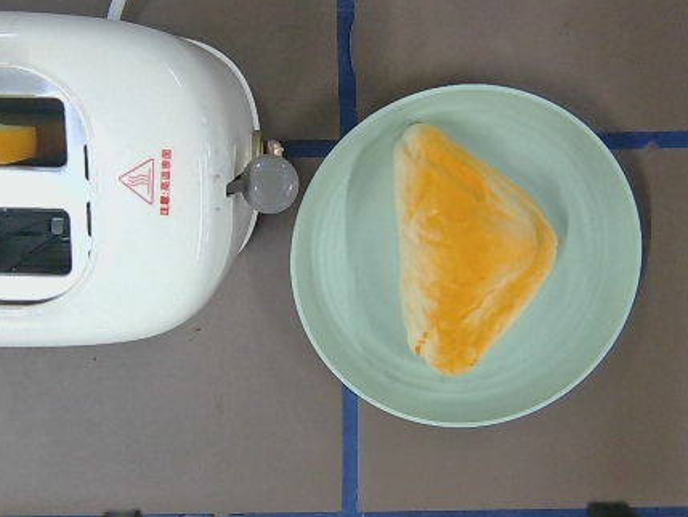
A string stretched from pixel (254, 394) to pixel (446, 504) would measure 144 mm.
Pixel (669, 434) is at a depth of 479 mm.
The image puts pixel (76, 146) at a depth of 278 mm.
